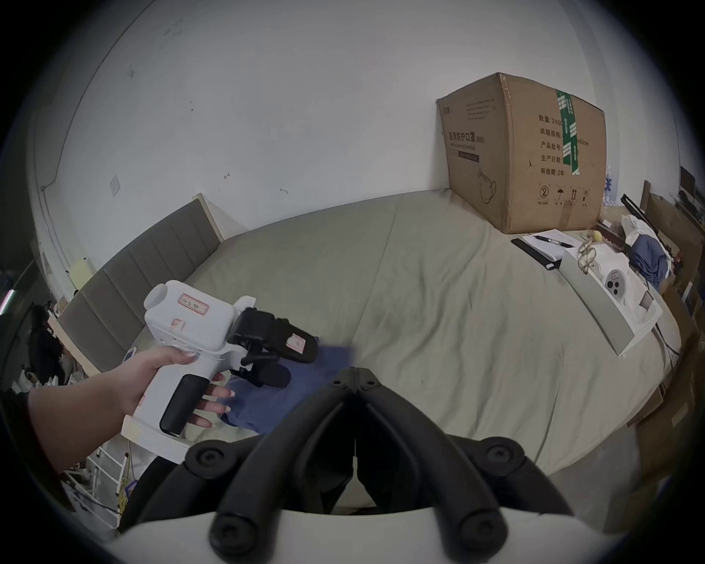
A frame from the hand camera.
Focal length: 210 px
[request] Between pixel (426,267) and pixel (261,177), which is further from where the shot was taken?
[reply] Pixel (261,177)
[request] Camera-to-pixel (376,227) range? [meters] Roughly is fine.
[reply] About 0.74 m
[request] For the log: distance between pixel (230,196) and pixel (426,267)? [meters] Roughly is fine.
[reply] About 1.26 m
[request] Which lies at the greater depth: pixel (465,212) or pixel (230,196)?
[reply] Pixel (230,196)
[request] is pixel (337,156) closer than 2.2 m to the camera
[reply] Yep
[request] I want to know how far pixel (337,156) is from pixel (261,177). [meters] Roughly is fine.
[reply] About 0.46 m
[request] What's the distance between pixel (465,212) and pixel (376,227)? [meters] Roughly is fine.
[reply] About 0.36 m
